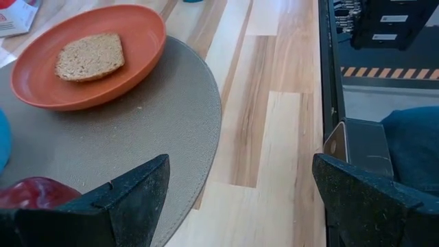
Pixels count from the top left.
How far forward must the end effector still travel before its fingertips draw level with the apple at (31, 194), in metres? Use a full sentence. Depth-wise, along the approach, the apple at (31, 194) lies in front of the fingers by 0.012m.
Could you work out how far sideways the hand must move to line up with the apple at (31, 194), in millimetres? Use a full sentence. Seen from the wrist camera, the apple at (31, 194) is offset from the fingertips by 123mm left.
